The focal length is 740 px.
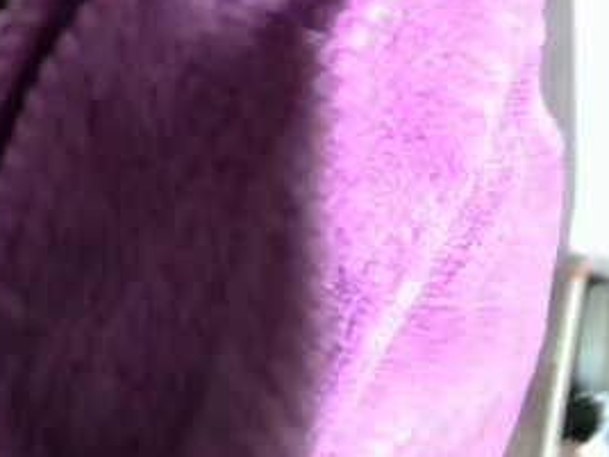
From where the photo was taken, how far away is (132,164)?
7.2 centimetres

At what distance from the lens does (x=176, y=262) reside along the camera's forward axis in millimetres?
72

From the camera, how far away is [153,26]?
0.074m

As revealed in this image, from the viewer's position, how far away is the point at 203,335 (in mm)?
70

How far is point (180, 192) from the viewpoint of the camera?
7.3 centimetres

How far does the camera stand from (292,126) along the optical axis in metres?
0.077

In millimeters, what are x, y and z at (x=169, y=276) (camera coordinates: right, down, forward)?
(-13, 5, 71)

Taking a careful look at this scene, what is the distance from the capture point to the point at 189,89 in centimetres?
7.6

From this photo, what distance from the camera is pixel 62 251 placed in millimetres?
68

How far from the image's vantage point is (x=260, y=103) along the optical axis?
0.255 ft

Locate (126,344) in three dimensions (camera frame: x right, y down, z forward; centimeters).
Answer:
(-1.7, 1.1, 7.0)
